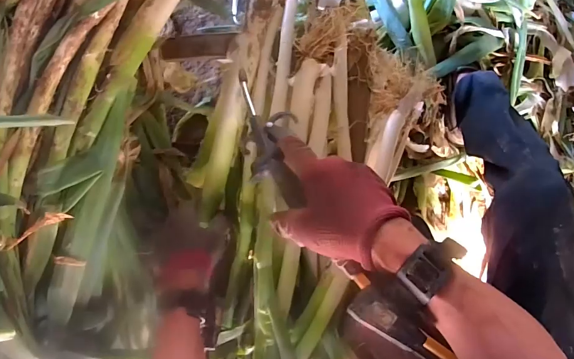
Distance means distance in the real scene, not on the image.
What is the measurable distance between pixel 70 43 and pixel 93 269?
0.256 m

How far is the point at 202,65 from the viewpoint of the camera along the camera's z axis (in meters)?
0.862

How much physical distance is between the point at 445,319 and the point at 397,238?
78 mm

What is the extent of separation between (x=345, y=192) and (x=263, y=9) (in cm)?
31.6

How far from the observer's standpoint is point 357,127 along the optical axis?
491 mm

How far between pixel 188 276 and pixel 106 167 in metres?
0.152

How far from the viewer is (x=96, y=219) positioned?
374 millimetres

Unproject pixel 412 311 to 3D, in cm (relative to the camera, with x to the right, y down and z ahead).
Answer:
(10.6, 10.3, 29.0)

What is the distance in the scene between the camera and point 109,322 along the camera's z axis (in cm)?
40.5

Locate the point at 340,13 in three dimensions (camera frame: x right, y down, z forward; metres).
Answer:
(0.077, -0.220, 0.474)

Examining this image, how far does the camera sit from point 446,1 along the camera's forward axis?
59.6cm

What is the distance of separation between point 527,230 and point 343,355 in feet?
0.832

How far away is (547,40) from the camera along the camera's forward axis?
63.8 centimetres

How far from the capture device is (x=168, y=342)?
1.114 feet

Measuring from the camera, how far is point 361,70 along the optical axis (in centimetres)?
48.1

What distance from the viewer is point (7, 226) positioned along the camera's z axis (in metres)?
0.325

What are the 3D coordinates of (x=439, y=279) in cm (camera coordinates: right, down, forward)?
(12.0, 7.3, 27.3)
